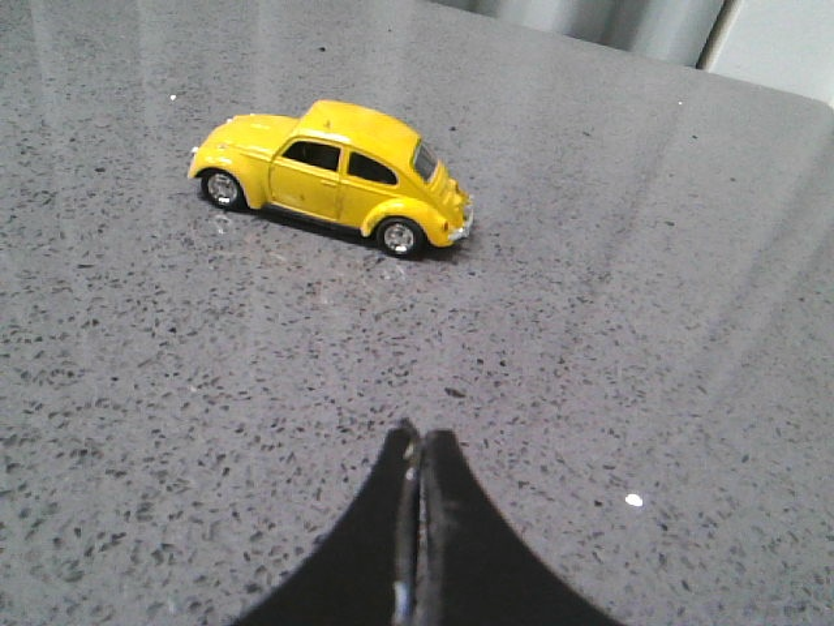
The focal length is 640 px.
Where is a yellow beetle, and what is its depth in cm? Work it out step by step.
Position in the image: (343, 163)
Edge pixels: (210, 134), (470, 206)
Size in the image = sqrt((470 - 210)**2 + (206 - 134)**2) = 270 px
Actual size ~ 10.4 cm
Depth = focal length * actual size / size in the image = 640 * 10.4 / 270 = 24.7 cm
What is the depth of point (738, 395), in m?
0.22
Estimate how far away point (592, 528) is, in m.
0.16
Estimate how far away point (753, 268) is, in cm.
29.9
